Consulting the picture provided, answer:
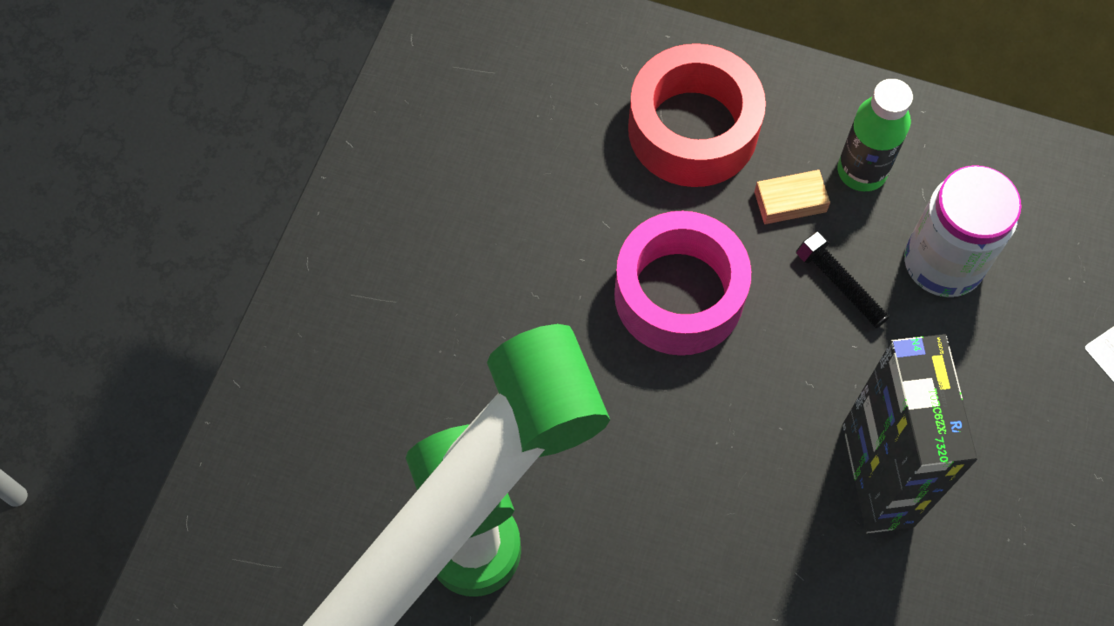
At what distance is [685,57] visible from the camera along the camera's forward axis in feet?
3.98

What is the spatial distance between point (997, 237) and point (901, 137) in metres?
0.12

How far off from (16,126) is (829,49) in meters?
1.18

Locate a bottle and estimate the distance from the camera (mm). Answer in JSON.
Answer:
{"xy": [875, 136], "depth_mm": 1137}

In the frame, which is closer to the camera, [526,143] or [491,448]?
[491,448]

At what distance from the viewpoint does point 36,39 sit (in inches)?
84.57

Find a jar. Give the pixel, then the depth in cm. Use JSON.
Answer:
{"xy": [963, 230], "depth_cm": 107.7}

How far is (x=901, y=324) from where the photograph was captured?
1.17 meters

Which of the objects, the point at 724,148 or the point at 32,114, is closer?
the point at 724,148

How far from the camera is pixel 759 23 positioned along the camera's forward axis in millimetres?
1867

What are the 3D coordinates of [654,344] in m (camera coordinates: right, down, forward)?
(0.079, 0.026, 1.151)

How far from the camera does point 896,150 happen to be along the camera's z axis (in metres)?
1.16

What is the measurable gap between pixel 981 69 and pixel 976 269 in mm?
753

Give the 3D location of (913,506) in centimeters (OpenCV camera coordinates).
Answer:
(26.1, 14.2, 103.5)

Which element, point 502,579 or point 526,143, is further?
point 526,143

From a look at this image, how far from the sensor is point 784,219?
120.3 cm

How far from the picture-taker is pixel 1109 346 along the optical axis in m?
1.16

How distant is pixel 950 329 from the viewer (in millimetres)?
1167

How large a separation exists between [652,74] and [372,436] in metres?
0.39
